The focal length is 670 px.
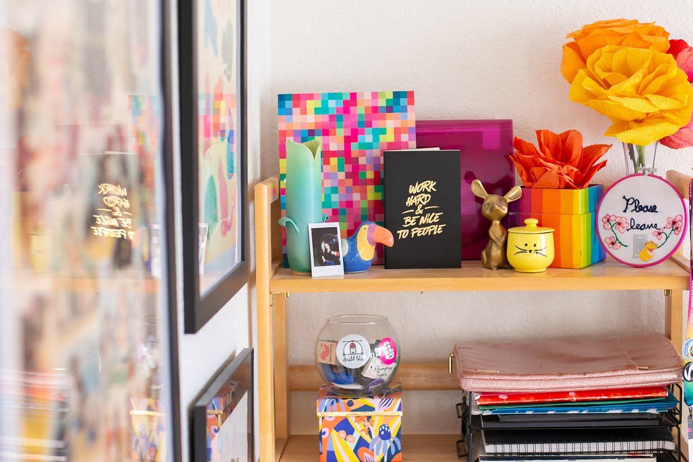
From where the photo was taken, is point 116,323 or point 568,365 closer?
point 116,323

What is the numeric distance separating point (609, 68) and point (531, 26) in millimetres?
238

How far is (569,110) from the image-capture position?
1366 millimetres

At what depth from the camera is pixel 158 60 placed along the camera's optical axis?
1.98ft

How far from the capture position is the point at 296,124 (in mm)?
1276

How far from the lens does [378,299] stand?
1.44 metres

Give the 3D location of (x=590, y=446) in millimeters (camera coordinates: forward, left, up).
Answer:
(1189, -432, -382)

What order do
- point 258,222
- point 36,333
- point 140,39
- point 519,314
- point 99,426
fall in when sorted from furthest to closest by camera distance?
point 519,314
point 258,222
point 140,39
point 99,426
point 36,333

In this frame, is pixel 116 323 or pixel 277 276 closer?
pixel 116 323

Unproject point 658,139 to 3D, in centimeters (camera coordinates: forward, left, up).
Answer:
(117, -55, 16)

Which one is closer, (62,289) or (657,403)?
(62,289)

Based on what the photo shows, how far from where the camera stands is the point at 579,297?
4.63 feet

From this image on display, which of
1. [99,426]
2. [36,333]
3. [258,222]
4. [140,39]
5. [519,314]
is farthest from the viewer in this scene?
[519,314]

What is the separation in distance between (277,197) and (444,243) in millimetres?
335

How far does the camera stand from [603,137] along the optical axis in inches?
53.5

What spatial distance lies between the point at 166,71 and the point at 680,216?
0.93 m

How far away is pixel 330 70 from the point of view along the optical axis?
139 centimetres

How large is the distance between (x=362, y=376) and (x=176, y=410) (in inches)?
23.6

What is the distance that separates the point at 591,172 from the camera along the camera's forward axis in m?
1.21

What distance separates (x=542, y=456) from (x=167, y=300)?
83 centimetres

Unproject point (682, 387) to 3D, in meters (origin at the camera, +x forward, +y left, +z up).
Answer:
(1.20, -0.61, -0.28)

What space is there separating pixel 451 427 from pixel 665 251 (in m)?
0.59

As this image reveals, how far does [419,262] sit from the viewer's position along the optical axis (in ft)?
3.98
